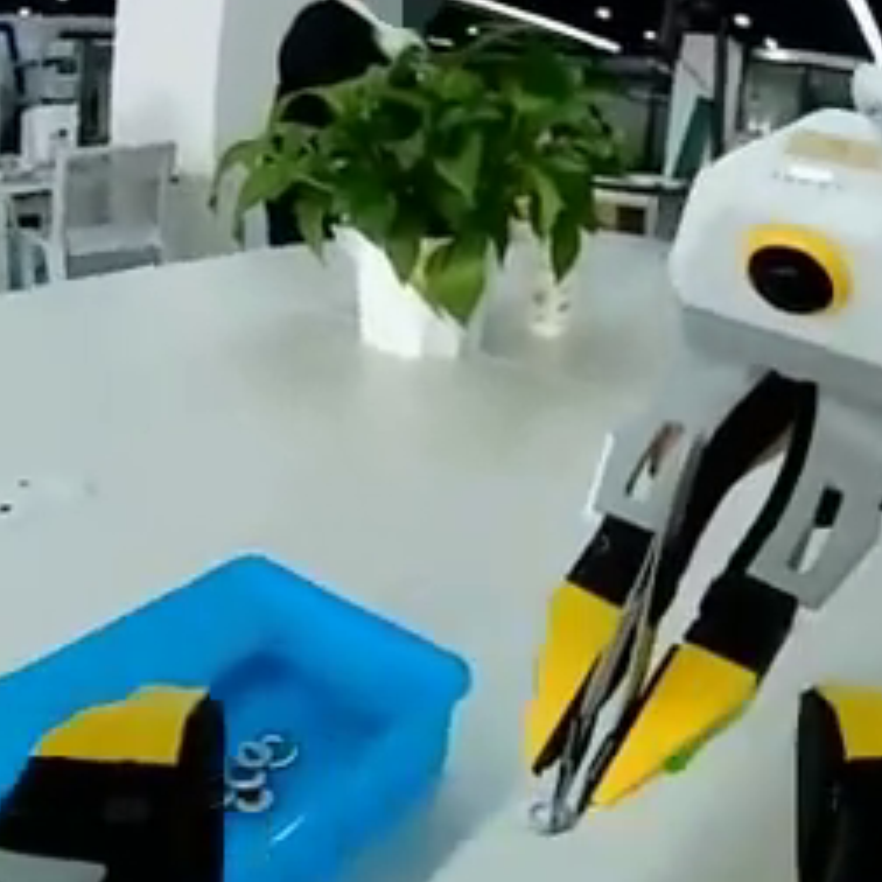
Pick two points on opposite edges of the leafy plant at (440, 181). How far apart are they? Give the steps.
Physical size ~ 30.9 cm
Opposite edges: (306, 238), (599, 115)
Apparent size = sqrt((599 - 306)**2 + (238 - 115)**2) = 318 px
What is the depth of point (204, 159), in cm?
291.8
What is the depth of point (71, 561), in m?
0.355
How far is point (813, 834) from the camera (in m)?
0.079
